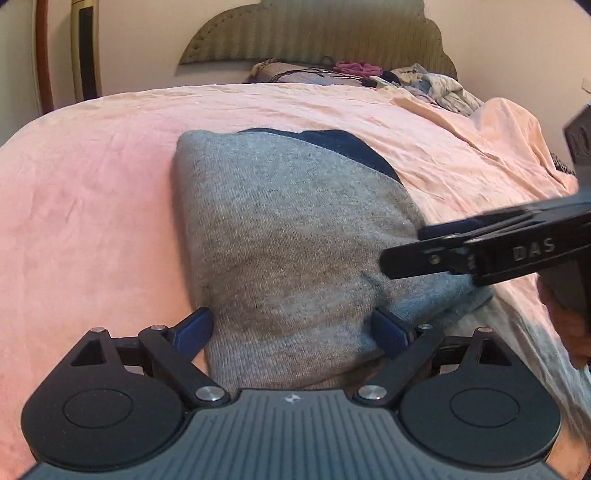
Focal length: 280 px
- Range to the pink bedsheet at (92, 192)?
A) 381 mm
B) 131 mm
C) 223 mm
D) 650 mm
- C
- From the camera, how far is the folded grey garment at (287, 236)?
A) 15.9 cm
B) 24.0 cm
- A
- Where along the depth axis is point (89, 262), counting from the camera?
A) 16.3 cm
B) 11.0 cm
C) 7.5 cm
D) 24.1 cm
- A
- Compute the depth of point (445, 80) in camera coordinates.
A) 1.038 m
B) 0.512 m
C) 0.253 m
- A
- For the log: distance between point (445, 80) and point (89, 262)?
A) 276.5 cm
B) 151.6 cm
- B
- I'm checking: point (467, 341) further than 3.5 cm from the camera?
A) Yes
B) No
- A
